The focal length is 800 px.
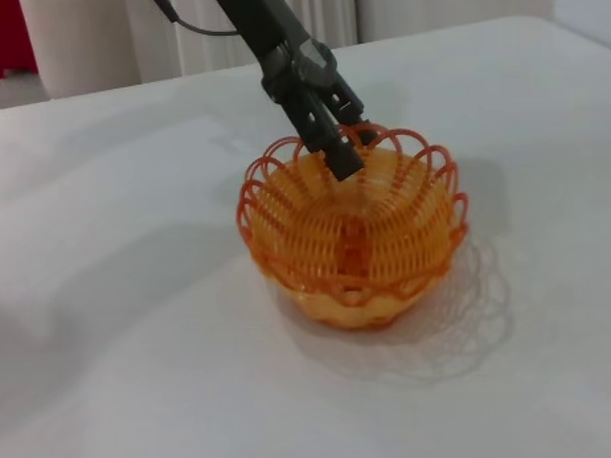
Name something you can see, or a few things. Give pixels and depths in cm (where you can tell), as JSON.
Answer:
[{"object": "plant pot", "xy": [89, 35], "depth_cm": 182.8}, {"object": "basket", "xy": [352, 225]}]

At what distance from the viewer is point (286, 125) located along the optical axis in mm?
642

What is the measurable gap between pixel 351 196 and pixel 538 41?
377mm

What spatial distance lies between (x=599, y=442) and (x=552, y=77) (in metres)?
0.411

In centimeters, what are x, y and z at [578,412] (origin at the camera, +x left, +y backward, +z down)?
(-11.5, -34.9, 7.7)

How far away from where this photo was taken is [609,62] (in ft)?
2.266

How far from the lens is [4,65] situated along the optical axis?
2.843 m

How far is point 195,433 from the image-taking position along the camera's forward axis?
35.6cm

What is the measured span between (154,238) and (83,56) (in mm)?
1468

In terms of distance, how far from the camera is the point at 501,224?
48.2 centimetres

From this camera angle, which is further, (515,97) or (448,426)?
(515,97)

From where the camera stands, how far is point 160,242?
19.70 inches

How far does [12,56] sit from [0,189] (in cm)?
245.7

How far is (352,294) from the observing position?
1.259 ft

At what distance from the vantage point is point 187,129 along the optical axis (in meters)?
0.657

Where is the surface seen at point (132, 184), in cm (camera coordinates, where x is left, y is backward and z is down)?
(12.5, -57.5, -3.2)

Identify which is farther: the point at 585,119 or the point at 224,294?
the point at 585,119

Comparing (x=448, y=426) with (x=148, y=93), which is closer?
(x=448, y=426)
